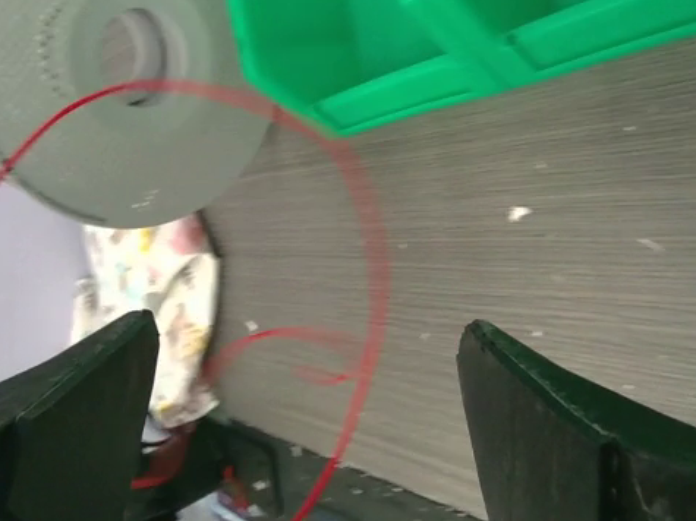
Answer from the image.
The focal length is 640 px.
> What's the camera depth reading for point 283,154?
Roughly 0.443 meters.
> What's the camera depth reading for point 554,242?
Roughly 0.312 meters.
> What's the camera depth reading for point 305,242?
Roughly 0.452 meters.
> What's the camera depth reading for point 690,201?
Roughly 0.263 meters.
> What's the camera depth reading for point 104,16?
Roughly 0.329 meters.
> What's the camera depth reading for point 405,262?
Roughly 0.387 meters.
> In three-dimensional space, how far apart are point 104,16 and point 554,242?
Roughly 0.260 meters.
> Checking: how far is point 283,154 from point 305,242?
Roughly 0.064 meters.
